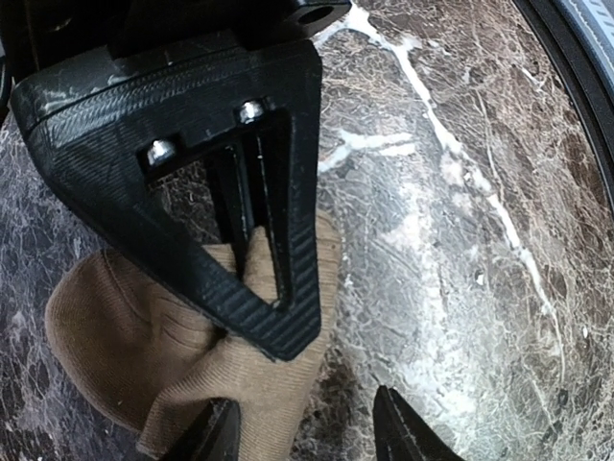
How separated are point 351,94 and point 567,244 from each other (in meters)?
0.12

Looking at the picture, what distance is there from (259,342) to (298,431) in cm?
5.4

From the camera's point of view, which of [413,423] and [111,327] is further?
[111,327]

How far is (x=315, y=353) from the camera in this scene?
9.5cm

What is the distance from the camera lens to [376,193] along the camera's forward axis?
0.394ft

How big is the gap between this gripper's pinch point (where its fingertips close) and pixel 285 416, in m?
0.008

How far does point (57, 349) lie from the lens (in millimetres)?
88

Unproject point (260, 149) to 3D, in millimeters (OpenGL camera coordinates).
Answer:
(-10, 21, -81)

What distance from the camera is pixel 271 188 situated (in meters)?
0.08

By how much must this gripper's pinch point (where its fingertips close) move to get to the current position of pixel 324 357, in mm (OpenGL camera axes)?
(7, 10, -18)

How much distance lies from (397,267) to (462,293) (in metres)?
0.03

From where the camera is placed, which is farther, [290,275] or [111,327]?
[111,327]

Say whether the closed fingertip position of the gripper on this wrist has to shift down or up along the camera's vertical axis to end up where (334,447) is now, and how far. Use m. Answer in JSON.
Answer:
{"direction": "down", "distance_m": 0.026}

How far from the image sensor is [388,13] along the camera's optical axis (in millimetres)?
135

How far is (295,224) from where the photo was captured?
0.269 ft

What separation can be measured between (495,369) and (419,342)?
3.8 cm

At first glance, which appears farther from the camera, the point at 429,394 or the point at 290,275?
the point at 429,394

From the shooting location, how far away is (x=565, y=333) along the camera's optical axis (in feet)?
0.36

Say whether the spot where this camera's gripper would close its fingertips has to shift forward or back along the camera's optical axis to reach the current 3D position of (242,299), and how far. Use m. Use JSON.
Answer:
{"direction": "back", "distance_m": 0.017}

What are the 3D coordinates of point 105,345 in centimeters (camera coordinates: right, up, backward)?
(-7.1, -4.1, -10.1)

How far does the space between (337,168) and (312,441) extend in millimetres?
103

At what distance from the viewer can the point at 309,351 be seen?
0.09m

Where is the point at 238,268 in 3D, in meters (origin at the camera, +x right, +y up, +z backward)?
(-0.018, -0.011, -0.094)

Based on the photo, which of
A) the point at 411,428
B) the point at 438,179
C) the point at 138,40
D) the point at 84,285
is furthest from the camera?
the point at 438,179

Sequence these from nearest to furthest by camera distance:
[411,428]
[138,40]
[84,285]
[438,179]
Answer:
[138,40] < [411,428] < [84,285] < [438,179]

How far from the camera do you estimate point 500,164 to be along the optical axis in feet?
0.40

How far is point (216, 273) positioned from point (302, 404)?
5.5 cm
